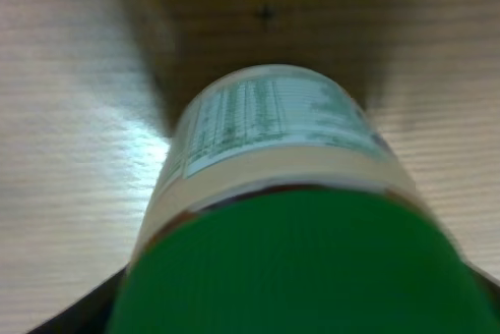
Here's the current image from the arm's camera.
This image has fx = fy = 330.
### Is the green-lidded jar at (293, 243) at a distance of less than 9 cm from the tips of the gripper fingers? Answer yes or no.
yes

